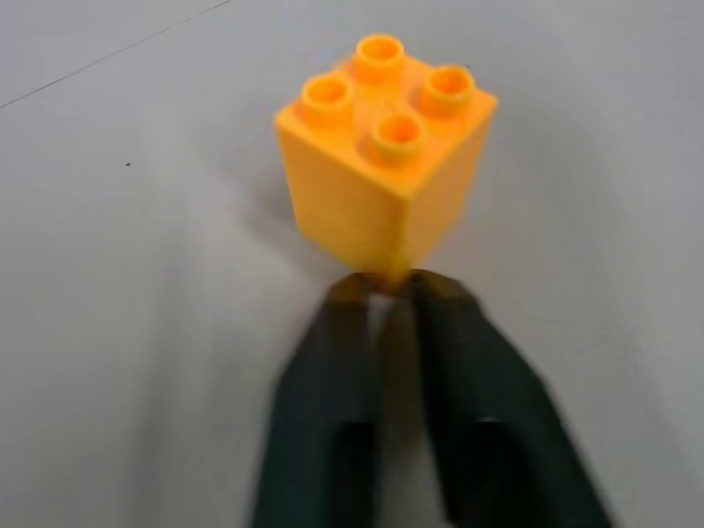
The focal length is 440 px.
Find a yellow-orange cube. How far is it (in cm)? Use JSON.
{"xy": [382, 134], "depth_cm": 7.5}
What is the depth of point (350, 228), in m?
0.091
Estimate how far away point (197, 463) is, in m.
0.086
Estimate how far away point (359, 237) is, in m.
0.091
